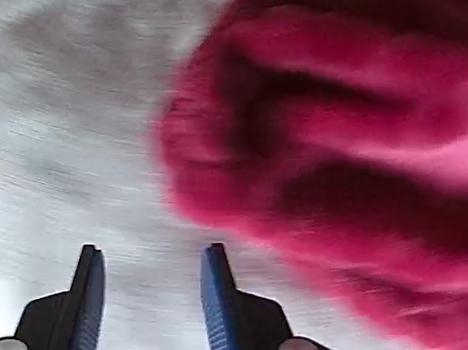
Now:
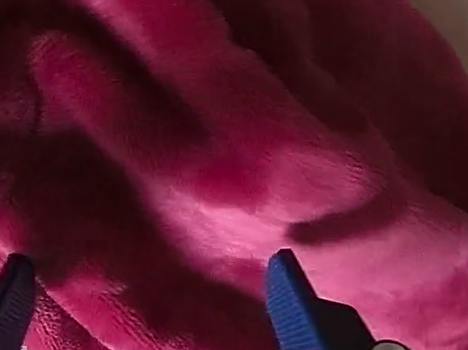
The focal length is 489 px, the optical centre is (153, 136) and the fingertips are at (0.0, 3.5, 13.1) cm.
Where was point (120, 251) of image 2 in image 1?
[403, 215]
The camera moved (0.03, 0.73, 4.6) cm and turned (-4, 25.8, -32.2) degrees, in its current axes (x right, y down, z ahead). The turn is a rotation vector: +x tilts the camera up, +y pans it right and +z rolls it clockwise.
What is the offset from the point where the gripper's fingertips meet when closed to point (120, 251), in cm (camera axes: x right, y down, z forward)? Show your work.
In image 1: (403, 215)
Lens distortion: too large to triangulate
Depth by eye ~ 13.4 cm
Right of the camera = (x - centre x) * depth / focal length = (120 - 153) * 13.4 / 489 = -0.9 cm
Down from the camera = (y - centre y) * depth / focal length = (251 - 136) * 13.4 / 489 = 3.2 cm
Offset = (right, down, depth) - fingertips = (-0.9, 3.2, 13.4) - (0.0, 3.5, 13.1) = (-0.9, -0.3, 0.3) cm
Between the fingers? yes
